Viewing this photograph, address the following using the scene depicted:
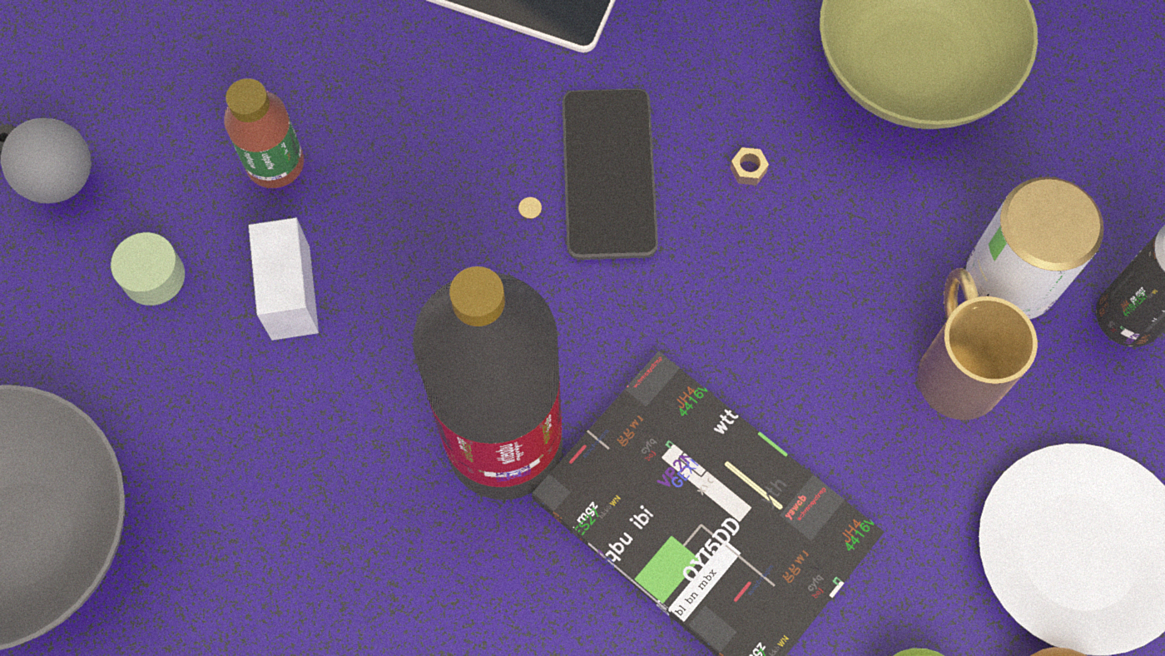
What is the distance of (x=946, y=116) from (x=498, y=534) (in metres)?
0.493

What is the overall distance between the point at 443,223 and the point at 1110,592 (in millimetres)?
576

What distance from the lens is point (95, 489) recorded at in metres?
1.077

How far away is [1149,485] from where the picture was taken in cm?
107.7

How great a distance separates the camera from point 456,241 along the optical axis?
1164mm

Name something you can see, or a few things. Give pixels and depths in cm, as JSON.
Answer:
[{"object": "coin", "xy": [530, 207], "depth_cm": 117.2}, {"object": "bottle", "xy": [262, 134], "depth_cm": 110.5}]

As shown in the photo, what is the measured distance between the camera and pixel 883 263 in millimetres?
1157

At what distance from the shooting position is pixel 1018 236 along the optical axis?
41.16 inches

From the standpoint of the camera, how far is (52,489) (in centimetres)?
109.0

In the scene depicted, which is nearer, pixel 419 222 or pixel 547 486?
pixel 547 486

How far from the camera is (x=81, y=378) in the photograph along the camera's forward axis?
112.4 cm

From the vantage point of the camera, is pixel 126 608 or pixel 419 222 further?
pixel 419 222

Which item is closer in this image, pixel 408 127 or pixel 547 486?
pixel 547 486

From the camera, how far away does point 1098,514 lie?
42.66 inches

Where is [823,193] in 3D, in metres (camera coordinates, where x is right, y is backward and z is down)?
(0.194, -1.179, -0.108)

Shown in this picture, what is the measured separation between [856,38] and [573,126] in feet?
0.818

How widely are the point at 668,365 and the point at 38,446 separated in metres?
0.474

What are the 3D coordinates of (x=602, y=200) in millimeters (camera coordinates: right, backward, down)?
(16, -1167, -102)
